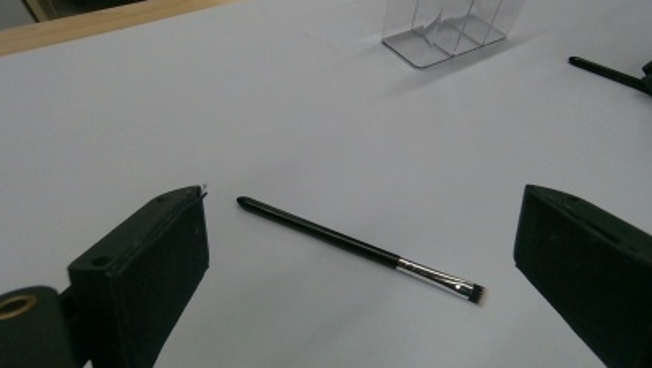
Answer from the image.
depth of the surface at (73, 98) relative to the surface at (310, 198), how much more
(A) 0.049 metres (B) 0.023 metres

(A) 0.049 metres

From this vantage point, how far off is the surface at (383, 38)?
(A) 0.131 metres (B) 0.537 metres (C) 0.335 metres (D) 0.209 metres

(C) 0.335 metres

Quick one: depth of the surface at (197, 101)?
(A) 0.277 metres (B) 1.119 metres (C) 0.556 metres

(A) 0.277 metres

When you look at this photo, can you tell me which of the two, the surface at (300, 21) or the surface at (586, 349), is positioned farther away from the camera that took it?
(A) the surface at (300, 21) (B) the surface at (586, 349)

(A) the surface at (300, 21)

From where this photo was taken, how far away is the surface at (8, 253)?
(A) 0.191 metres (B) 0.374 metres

(A) 0.191 metres

